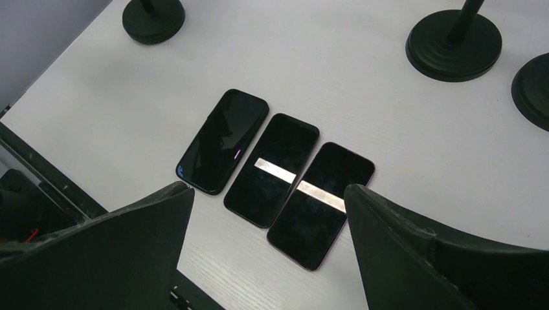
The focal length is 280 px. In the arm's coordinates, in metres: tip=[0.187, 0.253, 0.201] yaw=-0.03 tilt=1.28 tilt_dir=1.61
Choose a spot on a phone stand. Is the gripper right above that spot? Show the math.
Phone stand: at (454, 38)
Where the gripper would land: (305, 232)
Offset right in the image ≈ 0.205 m
Offset up in the image ≈ 0.237 m
Image right, in the arm's axes = (cos(yaw), sin(yaw)) = (cos(-0.03), sin(-0.03)) = (1.000, -0.030)
Image up, in the arm's axes = (-sin(yaw), cos(yaw)) = (0.030, 1.000)
Move = offset right × image right + offset up × image up = 0.205 × (1.000, -0.030) + 0.237 × (0.030, 1.000) = (0.212, 0.231) m
New position = tip + move = (0.187, 0.253) + (0.212, 0.231) = (0.399, 0.484) m
Length of the move = √(0.212² + 0.231²) = 0.314 m
Lined up (within 0.02 m)? 0.314 ≥ 0.02, so no
